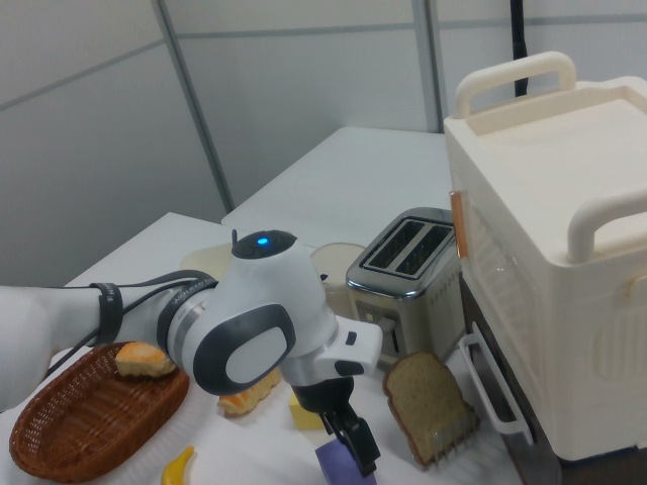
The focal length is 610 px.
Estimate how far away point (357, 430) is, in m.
0.719
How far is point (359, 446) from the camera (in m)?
0.725
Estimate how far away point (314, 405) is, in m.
0.728
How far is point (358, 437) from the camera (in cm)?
72.1
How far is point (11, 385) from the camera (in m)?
0.478
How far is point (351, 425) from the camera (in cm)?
72.6
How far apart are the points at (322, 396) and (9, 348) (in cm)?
35.9
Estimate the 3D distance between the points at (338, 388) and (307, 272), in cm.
16.4
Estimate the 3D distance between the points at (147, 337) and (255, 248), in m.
0.168
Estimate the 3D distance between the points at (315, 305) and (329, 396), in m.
0.130
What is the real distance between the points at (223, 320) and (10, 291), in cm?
19.1
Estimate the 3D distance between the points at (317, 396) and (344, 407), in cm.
4.1
